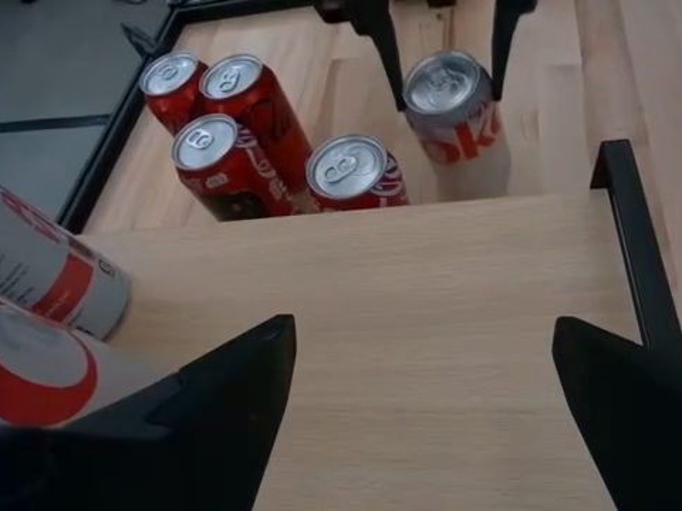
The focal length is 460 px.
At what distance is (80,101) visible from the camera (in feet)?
7.565

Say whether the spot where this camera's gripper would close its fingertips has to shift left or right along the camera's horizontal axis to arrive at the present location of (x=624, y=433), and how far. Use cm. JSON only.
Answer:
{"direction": "right", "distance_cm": 2.9}

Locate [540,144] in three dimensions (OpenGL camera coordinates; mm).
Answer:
(186, 104, -411)

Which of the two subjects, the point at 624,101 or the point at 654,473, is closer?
the point at 654,473

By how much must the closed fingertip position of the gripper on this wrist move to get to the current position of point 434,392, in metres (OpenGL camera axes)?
(0.018, -0.038, -0.083)

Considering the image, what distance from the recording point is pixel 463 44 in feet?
1.663

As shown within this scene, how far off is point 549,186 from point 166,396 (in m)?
0.389

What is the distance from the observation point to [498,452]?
0.567ft

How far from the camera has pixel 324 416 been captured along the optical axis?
0.201m

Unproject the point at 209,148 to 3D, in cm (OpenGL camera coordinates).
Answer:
(-9.4, 7.8, -34.5)

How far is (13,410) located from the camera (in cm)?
13.2

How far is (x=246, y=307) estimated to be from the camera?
24.0 cm

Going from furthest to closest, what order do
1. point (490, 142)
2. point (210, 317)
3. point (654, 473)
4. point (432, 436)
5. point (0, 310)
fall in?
point (490, 142) → point (210, 317) → point (432, 436) → point (0, 310) → point (654, 473)

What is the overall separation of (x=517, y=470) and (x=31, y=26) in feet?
11.573

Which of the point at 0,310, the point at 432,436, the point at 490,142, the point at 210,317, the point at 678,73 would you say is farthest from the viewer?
the point at 678,73

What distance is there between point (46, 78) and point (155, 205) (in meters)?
2.514

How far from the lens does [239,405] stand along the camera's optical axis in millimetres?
77

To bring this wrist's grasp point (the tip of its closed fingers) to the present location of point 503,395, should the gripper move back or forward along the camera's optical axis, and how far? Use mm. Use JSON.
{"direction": "forward", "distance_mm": 74}

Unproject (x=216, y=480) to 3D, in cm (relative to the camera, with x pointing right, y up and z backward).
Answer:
(-1.8, -3.4, -7.0)

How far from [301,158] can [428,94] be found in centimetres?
14.8

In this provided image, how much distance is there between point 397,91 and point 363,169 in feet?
0.246

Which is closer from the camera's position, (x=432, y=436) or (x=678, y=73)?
(x=432, y=436)

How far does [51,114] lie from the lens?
2.307 m

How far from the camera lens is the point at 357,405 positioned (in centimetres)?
19.9

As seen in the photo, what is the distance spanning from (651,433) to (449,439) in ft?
0.396

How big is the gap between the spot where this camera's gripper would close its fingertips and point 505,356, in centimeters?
9.7
